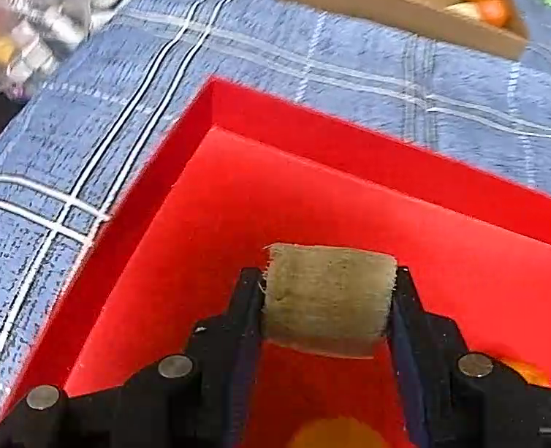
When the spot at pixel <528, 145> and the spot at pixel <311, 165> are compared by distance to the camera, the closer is the spot at pixel <311, 165>.
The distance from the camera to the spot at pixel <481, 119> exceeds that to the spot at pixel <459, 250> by 0.065m.
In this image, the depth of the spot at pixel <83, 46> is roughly 0.251m.
